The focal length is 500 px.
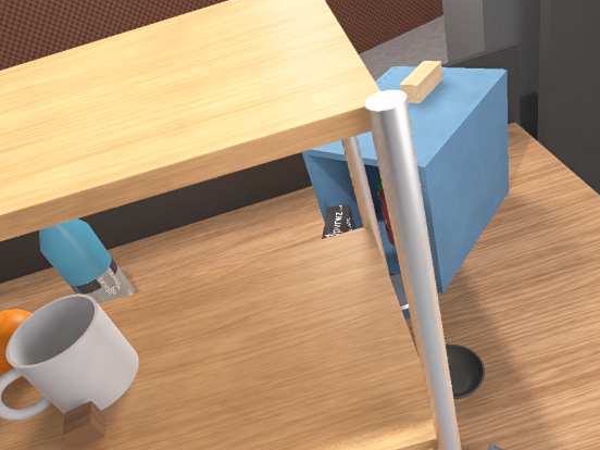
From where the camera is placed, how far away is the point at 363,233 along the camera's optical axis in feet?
1.928

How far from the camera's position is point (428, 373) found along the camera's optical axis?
1.023 feet

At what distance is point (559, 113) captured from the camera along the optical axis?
1314mm

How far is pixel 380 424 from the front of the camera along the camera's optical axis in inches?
15.54

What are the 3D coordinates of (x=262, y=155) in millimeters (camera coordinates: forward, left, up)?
(218, 16, 30)

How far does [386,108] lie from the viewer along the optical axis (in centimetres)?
20.2

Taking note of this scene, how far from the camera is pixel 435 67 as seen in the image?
0.877 metres

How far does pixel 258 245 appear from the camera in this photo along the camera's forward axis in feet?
3.679

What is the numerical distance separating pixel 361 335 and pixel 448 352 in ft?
1.101

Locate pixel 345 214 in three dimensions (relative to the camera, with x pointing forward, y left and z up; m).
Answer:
(0.837, -0.078, 0.018)

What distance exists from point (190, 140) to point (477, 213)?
77.7 centimetres

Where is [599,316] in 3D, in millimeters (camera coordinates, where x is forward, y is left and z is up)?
(735, -461, -141)

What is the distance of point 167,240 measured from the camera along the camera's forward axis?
1237 mm

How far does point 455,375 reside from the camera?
725 millimetres
